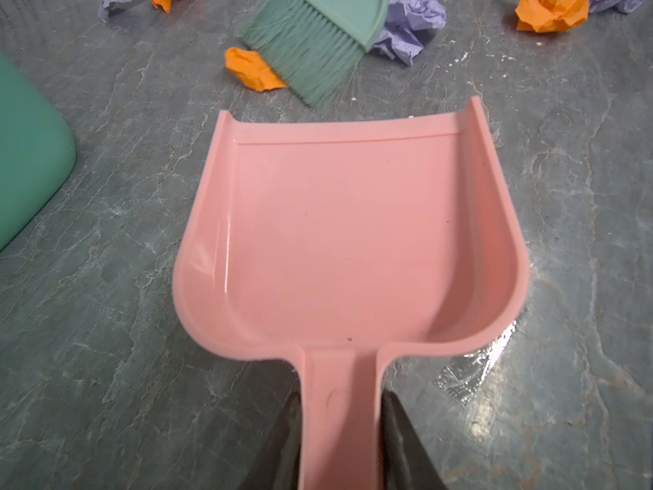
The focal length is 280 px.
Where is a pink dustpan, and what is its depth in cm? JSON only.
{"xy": [351, 260], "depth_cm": 13.5}
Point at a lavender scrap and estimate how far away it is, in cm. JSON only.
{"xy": [412, 15], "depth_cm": 25.7}
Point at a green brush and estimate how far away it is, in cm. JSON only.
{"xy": [312, 32], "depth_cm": 24.5}
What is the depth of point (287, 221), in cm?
14.3
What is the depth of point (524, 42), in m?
0.277
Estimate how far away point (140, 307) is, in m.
0.171
